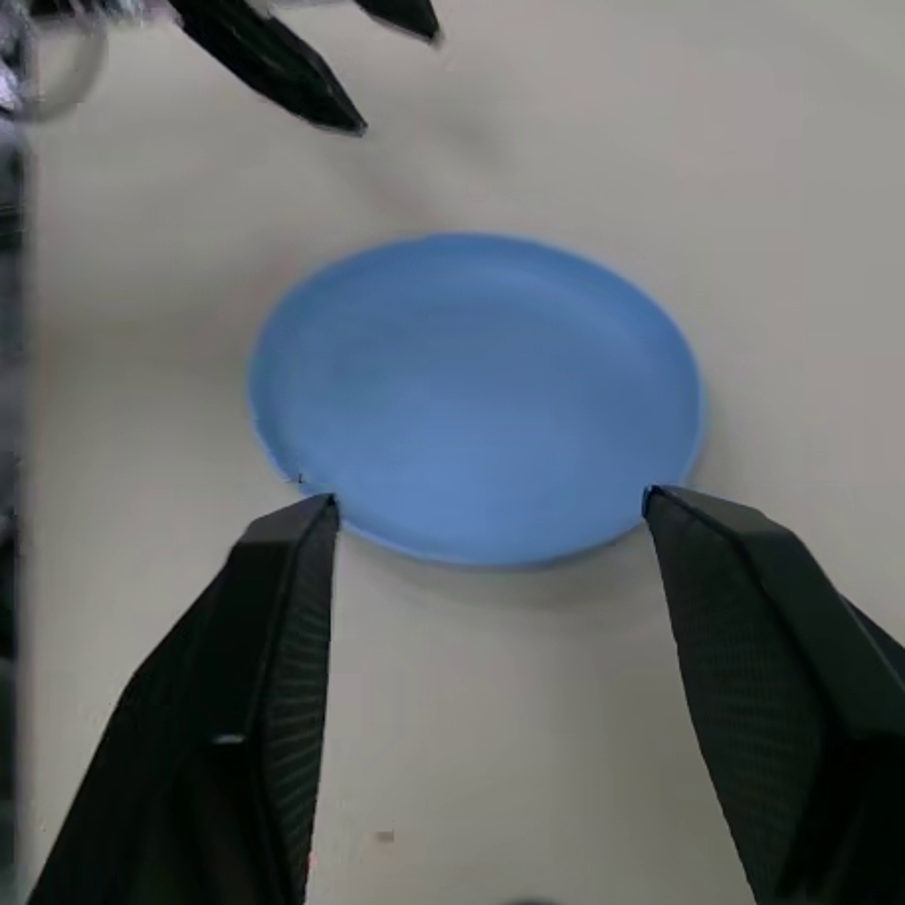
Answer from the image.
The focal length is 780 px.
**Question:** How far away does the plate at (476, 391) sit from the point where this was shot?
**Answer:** Around 13.2 inches

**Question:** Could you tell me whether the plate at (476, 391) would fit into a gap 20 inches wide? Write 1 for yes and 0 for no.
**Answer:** 1

